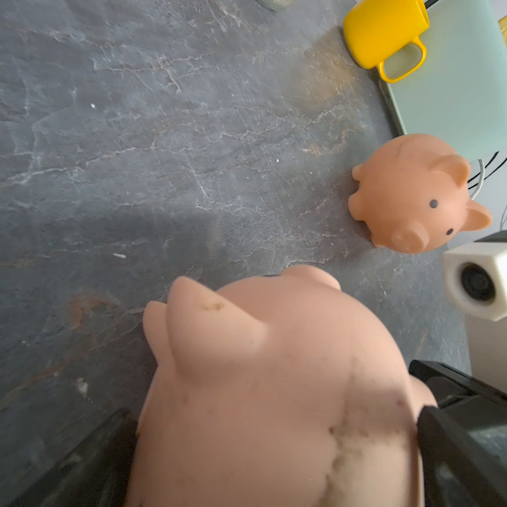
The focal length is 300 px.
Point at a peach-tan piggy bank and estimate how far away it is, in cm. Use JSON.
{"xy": [415, 205], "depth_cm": 26.5}
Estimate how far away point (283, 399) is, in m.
0.079
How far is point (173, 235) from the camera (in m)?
0.163
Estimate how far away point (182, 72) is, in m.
0.197
